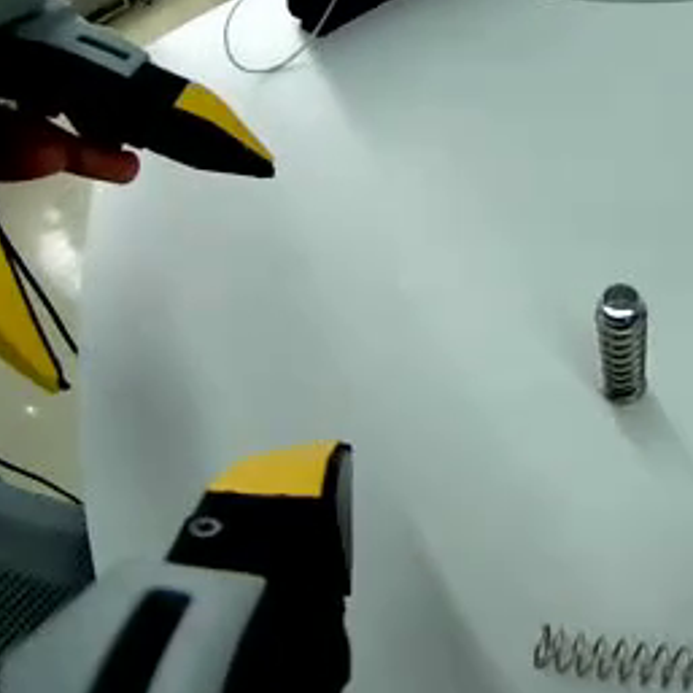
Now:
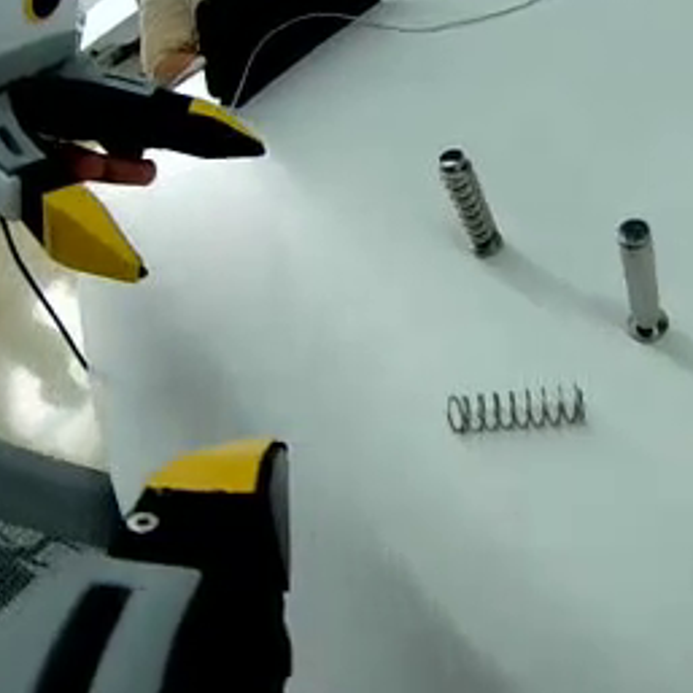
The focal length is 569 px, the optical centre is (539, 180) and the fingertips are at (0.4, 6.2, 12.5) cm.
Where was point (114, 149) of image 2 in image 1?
[87, 133]
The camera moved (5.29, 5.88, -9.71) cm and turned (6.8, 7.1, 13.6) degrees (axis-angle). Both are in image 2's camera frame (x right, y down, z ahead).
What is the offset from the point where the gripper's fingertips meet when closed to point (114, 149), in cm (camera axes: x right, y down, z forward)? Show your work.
Match in image 1: (87, 133)
Lens distortion: too large to triangulate
Depth by eye ≈ 24.1 cm
Right of the camera ≈ -22.6 cm
Down from the camera ≈ -1.6 cm
Offset = (right, down, depth) - fingertips = (-22.6, -1.6, 24.1) - (0.4, 6.2, 12.5) = (-23.0, -7.8, 11.6) cm
Between the fingers? no
